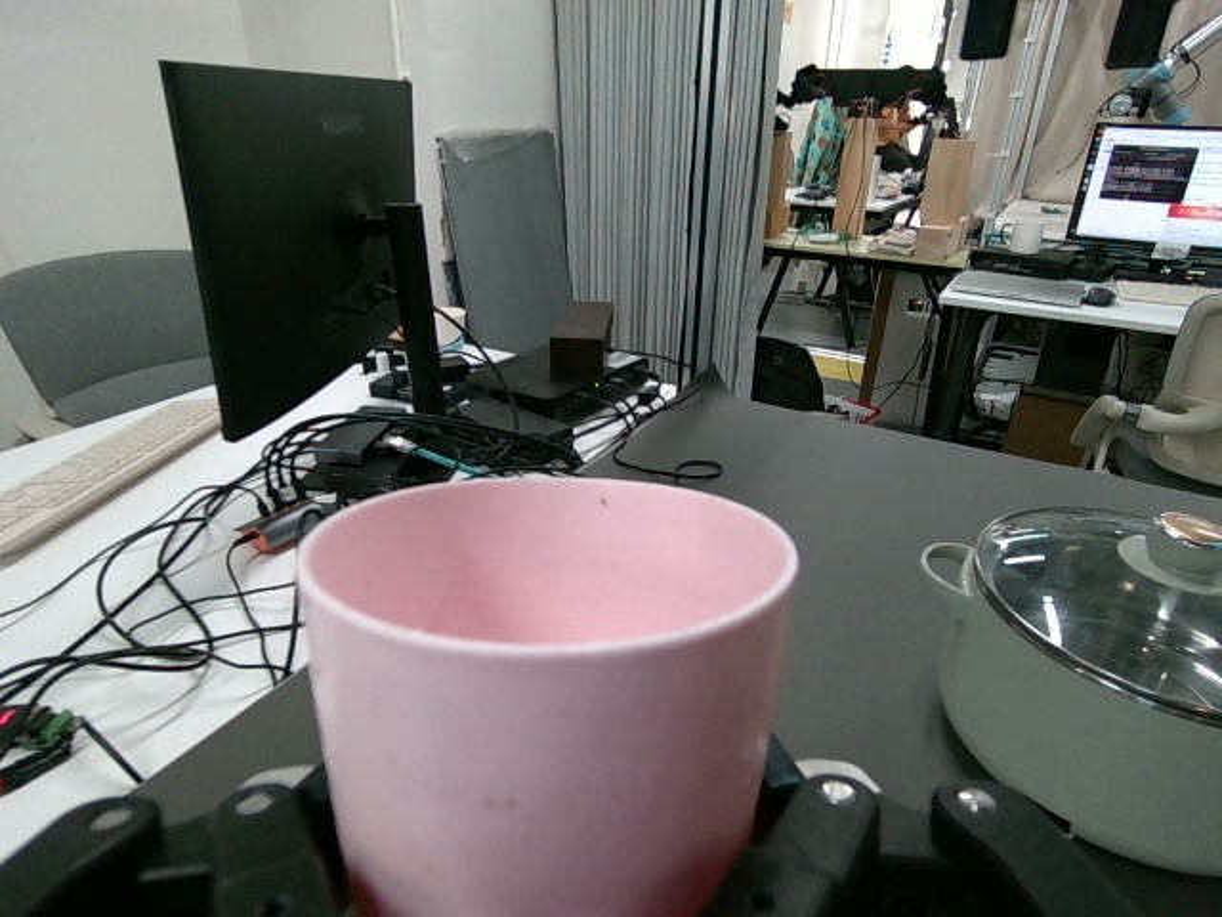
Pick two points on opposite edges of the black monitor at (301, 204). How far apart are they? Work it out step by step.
Actual span ≈ 31.3 cm
Edges: (285, 73), (325, 383)
Span in the image = √((325 - 285)² + (383 - 73)²) = 313 px
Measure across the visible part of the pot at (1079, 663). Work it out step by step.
Actual span ≈ 22.5 cm
Edges: (1071, 509), (1071, 824)
Span in the image = 824 - 509 = 315 px
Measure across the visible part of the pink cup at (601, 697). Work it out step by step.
Actual span ≈ 5.8 cm
Edges: (316, 697), (774, 697)
Span in the image = 774 - 316 = 458 px
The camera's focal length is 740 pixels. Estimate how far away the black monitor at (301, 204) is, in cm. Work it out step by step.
Depth = focal length × actual span / span in the image = 740 × 31.3 / 313 = 74.0 cm
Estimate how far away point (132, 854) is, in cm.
10.0
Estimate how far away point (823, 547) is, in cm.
80.4
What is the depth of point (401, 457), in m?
0.881
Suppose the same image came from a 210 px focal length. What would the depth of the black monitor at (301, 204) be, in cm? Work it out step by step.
Depth = focal length × actual span / span in the image = 210 × 31.3 / 313 = 21.0 cm
